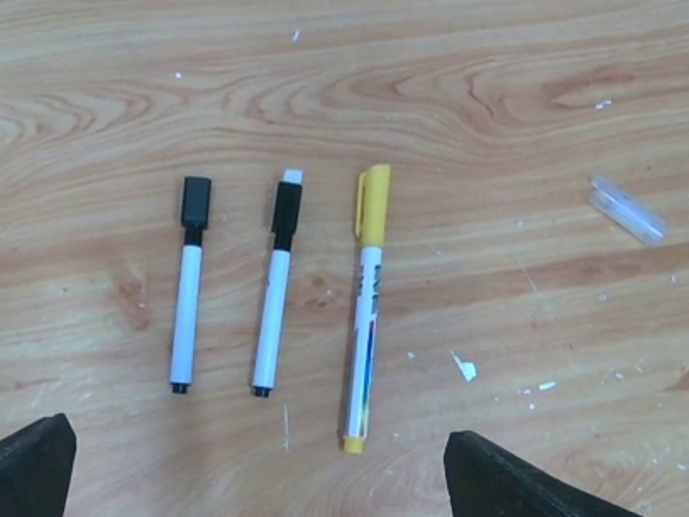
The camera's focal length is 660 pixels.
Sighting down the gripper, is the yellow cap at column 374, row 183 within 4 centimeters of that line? no
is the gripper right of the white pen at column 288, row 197 no
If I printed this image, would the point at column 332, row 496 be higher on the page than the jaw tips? no
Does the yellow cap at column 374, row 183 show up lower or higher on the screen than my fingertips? higher
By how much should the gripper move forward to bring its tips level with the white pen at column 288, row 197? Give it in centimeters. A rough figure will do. 18 centimeters
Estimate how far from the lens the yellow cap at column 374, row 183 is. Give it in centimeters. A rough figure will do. 32 centimeters
